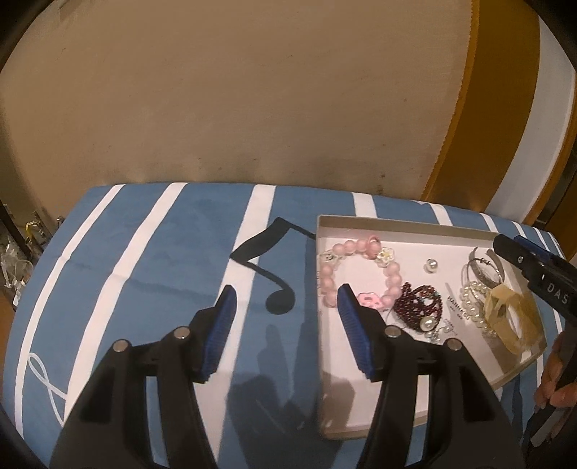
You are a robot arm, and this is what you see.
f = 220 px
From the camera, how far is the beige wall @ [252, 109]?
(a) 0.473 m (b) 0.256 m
(b)
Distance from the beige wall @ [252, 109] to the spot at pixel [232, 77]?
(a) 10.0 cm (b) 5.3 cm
(b)
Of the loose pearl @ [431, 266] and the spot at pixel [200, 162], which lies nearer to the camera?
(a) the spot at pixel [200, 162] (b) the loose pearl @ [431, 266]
(b)
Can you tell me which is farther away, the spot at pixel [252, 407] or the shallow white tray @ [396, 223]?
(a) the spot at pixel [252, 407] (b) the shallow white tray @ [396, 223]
(b)
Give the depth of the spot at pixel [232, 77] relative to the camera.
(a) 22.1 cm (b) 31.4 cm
(a)
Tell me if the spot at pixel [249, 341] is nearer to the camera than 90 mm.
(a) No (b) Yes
(a)
